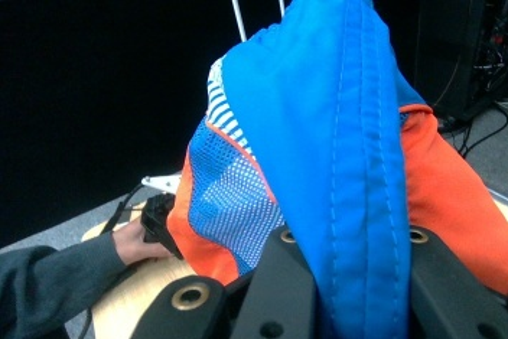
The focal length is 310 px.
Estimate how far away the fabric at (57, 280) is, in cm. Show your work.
Actual size ≈ 10.8 cm
Opposite edges: (51, 248), (65, 322)
Apparent size = √((65 - 51)² + (322 - 248)²) = 75 px
Depth = focal length × actual size / apparent size = 310 × 10.8 / 75 = 44.6 cm
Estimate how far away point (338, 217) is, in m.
0.07
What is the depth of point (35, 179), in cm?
116.7
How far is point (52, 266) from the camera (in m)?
0.44
